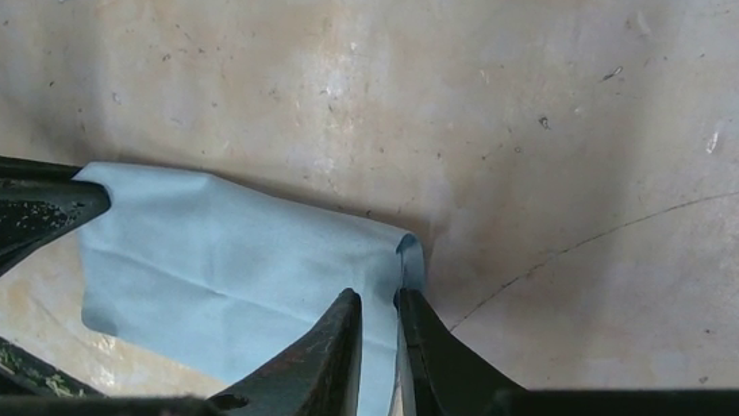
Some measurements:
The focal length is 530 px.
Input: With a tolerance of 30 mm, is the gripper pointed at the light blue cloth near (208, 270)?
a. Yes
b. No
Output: b
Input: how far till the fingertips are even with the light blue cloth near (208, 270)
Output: 0.021 m
